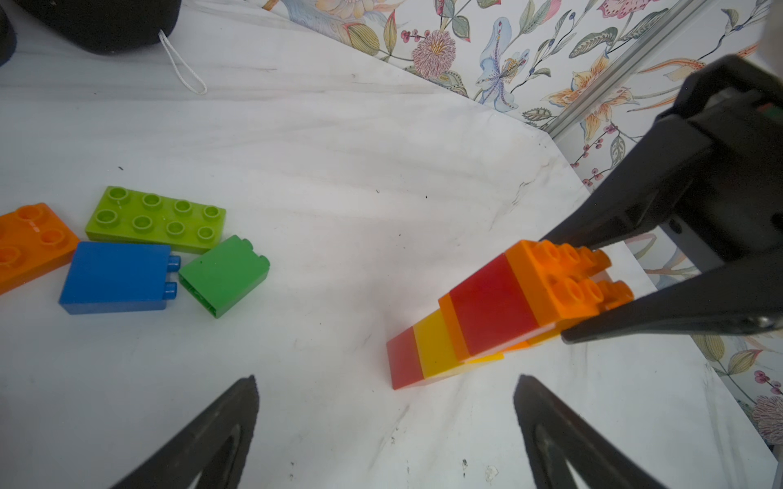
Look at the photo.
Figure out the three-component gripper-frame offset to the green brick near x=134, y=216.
That's 151 mm left, 25 mm up and 89 mm forward.

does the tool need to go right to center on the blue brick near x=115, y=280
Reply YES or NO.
NO

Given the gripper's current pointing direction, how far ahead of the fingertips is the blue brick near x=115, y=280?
53 mm from the fingertips.

